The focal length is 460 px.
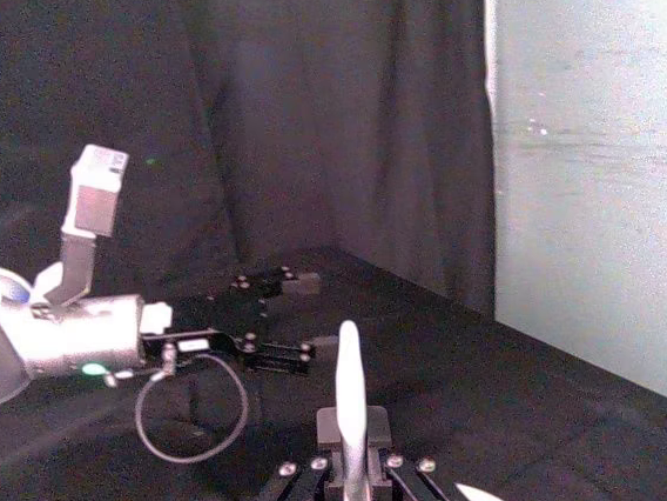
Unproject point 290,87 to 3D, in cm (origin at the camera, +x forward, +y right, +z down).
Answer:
(79.2, -7.4, -28.0)

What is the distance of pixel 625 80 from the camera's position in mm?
650

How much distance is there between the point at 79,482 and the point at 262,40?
0.664m

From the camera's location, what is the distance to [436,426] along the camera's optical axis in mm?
406

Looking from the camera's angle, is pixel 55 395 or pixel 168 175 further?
pixel 168 175

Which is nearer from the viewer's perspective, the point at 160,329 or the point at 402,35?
the point at 160,329

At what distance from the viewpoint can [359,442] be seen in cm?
14.4

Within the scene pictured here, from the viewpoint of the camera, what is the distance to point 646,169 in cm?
65.7

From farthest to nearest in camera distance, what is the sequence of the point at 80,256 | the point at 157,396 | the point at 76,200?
the point at 157,396 > the point at 80,256 > the point at 76,200

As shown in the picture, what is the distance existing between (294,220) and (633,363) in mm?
617

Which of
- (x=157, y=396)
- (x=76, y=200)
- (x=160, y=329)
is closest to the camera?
(x=76, y=200)

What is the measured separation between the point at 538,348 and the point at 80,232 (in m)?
0.443

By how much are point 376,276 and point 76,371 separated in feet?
1.559

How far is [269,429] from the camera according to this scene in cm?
41.8

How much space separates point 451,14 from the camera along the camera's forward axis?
78.3 centimetres

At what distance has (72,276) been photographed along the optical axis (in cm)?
30.2

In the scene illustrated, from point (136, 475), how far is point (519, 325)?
765 mm

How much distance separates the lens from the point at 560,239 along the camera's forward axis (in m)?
0.802

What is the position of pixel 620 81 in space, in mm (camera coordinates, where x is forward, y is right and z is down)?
(657, 404, -238)

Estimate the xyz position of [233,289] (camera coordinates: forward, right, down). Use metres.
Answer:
(0.395, -0.086, 0.034)

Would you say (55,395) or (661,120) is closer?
(55,395)

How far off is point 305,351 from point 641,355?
63.7 centimetres

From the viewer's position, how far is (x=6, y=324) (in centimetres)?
31.8
